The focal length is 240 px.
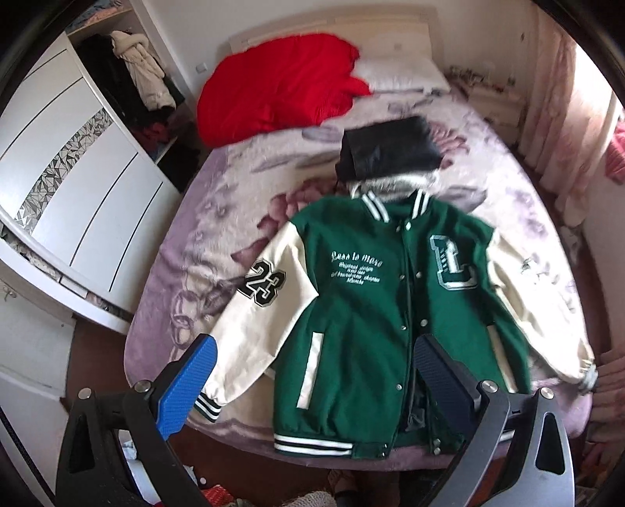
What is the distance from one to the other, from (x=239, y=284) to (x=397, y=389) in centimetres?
34.3

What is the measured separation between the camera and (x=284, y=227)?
474 mm

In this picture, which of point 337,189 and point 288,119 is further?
point 288,119

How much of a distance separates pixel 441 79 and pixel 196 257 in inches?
49.66

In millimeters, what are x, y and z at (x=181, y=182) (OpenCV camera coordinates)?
(-899, -555, 1400)

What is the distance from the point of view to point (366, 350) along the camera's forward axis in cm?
32.2

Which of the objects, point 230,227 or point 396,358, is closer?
point 396,358

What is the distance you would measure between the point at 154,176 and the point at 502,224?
4.851 feet

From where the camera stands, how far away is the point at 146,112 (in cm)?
97.3

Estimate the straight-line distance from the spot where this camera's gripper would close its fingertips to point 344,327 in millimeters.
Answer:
234

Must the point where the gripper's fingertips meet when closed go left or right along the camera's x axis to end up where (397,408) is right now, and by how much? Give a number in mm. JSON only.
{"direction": "right", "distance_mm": 112}

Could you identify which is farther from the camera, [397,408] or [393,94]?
[393,94]

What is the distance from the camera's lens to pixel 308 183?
58.2 cm

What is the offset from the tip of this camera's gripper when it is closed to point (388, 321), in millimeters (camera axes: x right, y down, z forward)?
(114, 52, 207)

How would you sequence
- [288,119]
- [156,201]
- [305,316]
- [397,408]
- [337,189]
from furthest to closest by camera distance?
[156,201], [288,119], [337,189], [305,316], [397,408]

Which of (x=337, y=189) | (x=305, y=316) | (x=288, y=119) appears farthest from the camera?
(x=288, y=119)

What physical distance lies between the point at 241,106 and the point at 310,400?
1007 mm

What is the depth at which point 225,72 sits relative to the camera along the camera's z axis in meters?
0.805

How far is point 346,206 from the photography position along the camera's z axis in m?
0.460

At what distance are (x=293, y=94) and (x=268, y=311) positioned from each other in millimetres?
785

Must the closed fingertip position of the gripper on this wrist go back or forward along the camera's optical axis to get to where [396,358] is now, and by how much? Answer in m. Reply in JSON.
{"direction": "forward", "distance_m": 0.172}

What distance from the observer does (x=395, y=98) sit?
2.538 ft

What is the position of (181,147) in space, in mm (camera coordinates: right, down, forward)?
(-926, -823, 1369)

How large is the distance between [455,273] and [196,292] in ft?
1.705

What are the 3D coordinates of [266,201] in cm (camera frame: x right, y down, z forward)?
(-11.4, -15.8, 58.7)

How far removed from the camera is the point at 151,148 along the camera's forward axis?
1.114 metres

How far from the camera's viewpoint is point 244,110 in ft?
2.589
